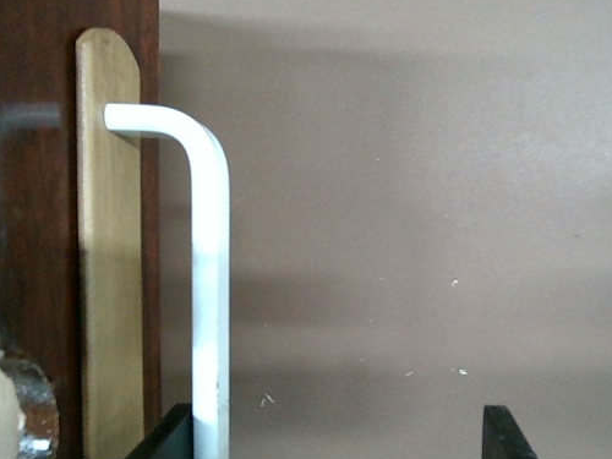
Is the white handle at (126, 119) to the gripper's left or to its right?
Left

